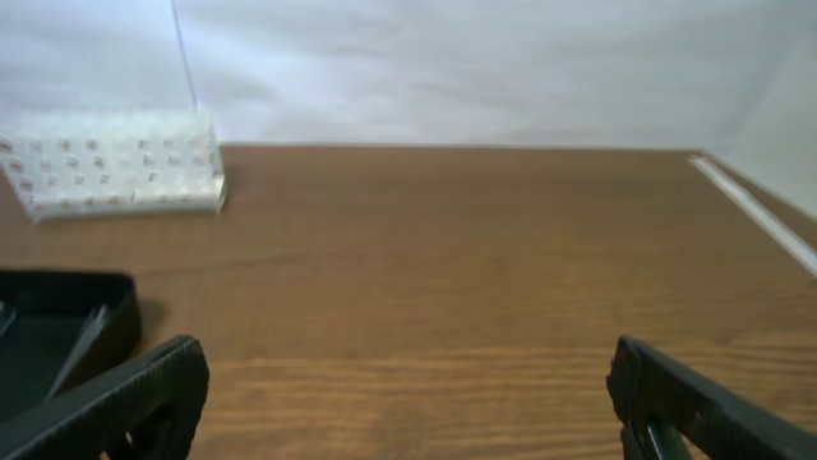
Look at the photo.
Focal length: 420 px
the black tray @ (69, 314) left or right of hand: left
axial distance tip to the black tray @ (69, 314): 140 millimetres
